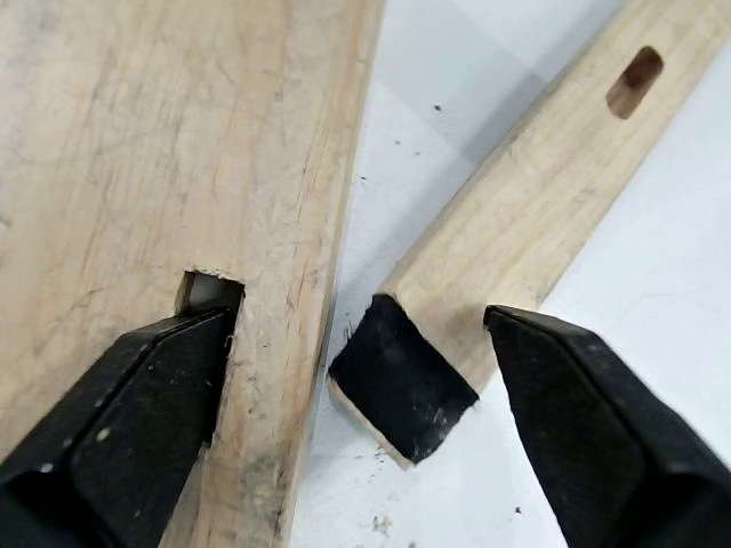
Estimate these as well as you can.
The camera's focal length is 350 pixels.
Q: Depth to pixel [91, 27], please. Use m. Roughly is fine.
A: 0.10 meters
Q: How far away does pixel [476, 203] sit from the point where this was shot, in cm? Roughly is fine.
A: 10 centimeters
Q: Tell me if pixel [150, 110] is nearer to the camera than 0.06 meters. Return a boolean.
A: false
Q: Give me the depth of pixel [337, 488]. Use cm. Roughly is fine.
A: 11 centimeters
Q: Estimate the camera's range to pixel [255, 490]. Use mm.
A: 82 millimeters
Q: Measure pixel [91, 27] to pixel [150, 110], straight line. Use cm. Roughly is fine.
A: 3 centimeters
